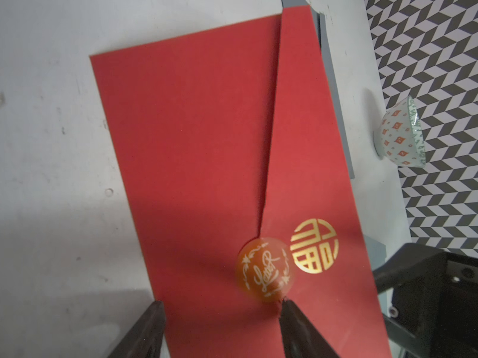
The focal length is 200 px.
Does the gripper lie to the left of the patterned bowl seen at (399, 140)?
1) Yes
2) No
1
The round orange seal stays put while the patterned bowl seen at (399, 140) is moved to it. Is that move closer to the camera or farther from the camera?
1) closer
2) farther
1
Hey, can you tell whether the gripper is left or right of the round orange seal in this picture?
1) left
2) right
1
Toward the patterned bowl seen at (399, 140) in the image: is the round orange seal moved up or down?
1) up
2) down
1
